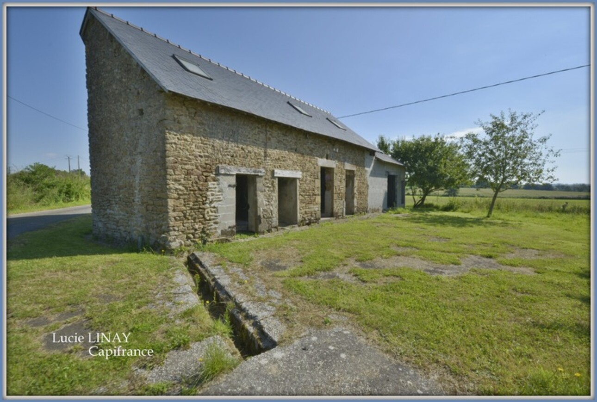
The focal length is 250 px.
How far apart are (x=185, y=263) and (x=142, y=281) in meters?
1.44

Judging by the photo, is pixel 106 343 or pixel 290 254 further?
pixel 290 254

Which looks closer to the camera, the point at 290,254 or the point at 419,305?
the point at 419,305

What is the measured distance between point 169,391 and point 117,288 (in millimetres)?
2601

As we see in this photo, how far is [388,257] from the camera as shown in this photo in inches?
221

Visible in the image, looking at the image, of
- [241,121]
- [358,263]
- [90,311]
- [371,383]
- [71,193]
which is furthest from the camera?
[71,193]

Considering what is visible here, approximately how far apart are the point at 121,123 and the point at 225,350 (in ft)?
23.5

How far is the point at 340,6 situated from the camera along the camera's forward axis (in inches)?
106

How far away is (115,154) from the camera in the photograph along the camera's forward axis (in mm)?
7164

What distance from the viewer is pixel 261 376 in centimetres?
201

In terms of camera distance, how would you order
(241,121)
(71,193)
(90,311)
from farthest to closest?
(71,193), (241,121), (90,311)

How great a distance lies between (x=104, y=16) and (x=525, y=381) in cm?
1132

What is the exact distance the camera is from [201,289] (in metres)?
4.40

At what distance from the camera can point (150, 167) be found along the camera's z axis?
611 cm

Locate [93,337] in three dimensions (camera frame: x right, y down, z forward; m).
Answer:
(-2.17, 1.44, 2.62)

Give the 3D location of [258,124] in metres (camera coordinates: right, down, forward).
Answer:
(-1.30, -2.50, 8.02)

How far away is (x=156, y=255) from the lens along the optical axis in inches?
225

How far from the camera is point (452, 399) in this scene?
1.85 meters

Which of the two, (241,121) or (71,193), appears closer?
(241,121)

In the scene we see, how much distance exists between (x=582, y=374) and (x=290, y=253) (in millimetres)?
4709

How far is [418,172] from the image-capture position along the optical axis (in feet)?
69.5

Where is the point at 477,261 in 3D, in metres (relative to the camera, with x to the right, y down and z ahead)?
(3.95, 1.33, 5.43)

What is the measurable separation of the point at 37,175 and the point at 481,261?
27118 mm
